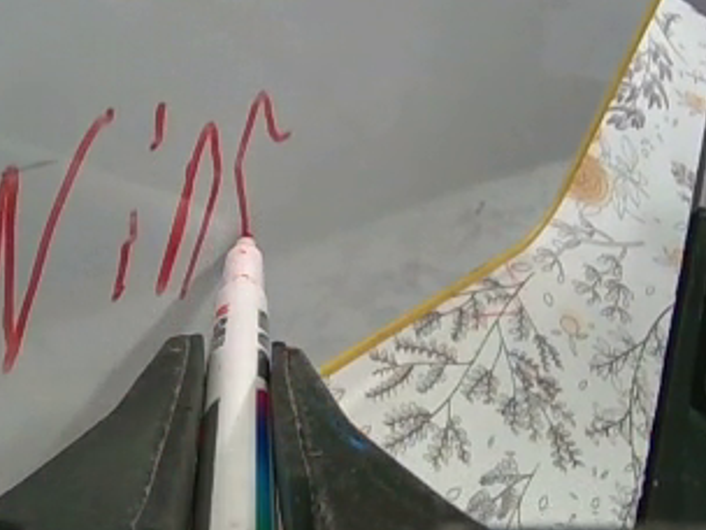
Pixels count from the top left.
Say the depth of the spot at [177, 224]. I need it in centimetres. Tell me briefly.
The spot at [177, 224] is at a depth of 16.8 centimetres.
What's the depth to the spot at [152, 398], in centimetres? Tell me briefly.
From where the picture was taken, the spot at [152, 398] is about 11.2 centimetres away.
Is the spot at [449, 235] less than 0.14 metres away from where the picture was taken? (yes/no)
no
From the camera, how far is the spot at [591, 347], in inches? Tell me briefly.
In this image, the depth of the spot at [591, 347] is roughly 15.3 inches.
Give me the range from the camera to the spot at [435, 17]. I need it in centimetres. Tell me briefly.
Seen from the camera, the spot at [435, 17] lies at a depth of 20.2 centimetres.
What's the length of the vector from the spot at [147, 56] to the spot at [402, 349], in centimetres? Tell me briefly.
distance from the spot at [147, 56] to the spot at [402, 349] is roughly 22.3 centimetres
